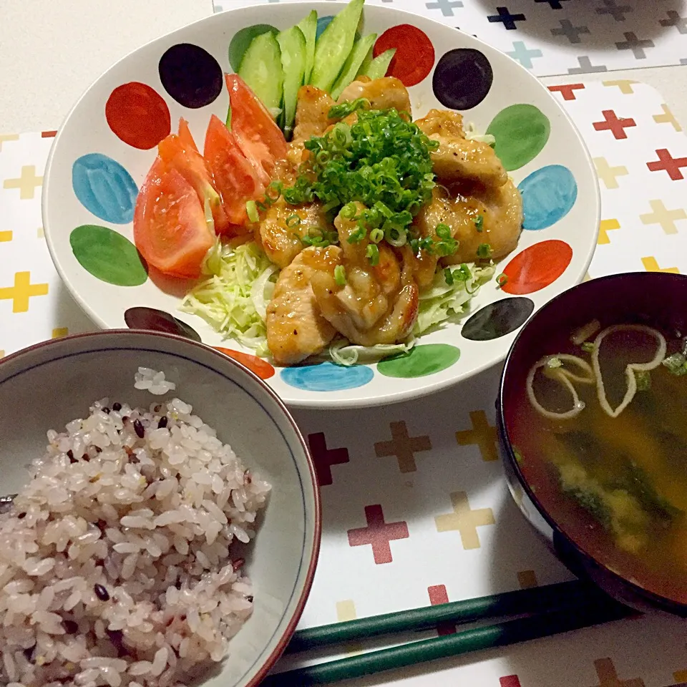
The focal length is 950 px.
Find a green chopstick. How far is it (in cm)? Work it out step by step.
Pixel: (449, 614)
Edge pixels: (286, 648), (601, 591)
Size in the image = sqrt((601 - 286)^2 + (648 - 591)^2) = 320 px
Actual size: about 11.5 cm
Depth = focal length * actual size / size in the image = 950 * 11.5 / 320 = 34.1 cm
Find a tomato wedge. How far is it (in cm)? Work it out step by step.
Pixel: (171, 223)
Edge pixels: (155, 160), (184, 276)
Size in the image = sqrt((184 - 155)^2 + (276 - 160)^2) = 120 px
Actual size: about 5.2 cm
Depth = focal length * actual size / size in the image = 950 * 5.2 / 120 = 41.2 cm
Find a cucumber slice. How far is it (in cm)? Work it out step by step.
Pixel: (291, 71)
Edge pixels: (288, 137), (293, 26)
Size in the image = sqrt((293 - 288)^2 + (137 - 26)^2) = 111 px
Actual size: about 5.4 cm
Depth = focal length * actual size / size in the image = 950 * 5.4 / 111 = 46.2 cm
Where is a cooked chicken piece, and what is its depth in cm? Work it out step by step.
Pixel: (366, 293)
Edge pixels: (335, 220), (393, 342)
Size in the image = sqrt((393 - 335)^2 + (342 - 220)^2) = 135 px
Actual size: about 5.6 cm
Depth = focal length * actual size / size in the image = 950 * 5.6 / 135 = 39.4 cm
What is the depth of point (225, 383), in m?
0.331
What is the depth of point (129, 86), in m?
0.433
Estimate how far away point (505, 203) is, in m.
0.428
